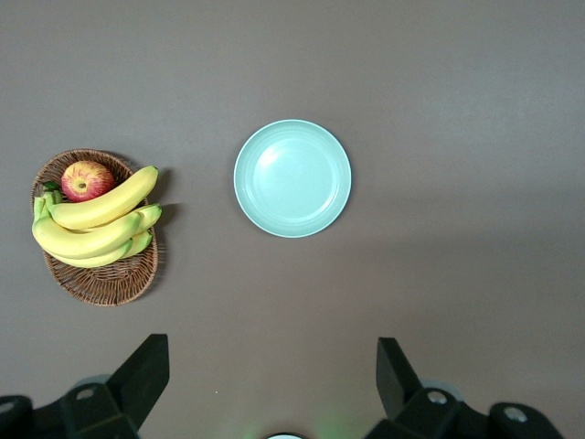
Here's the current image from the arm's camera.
Query: Tell me if the plate at (x=293, y=169) is wider than 10 cm.
Result: Yes
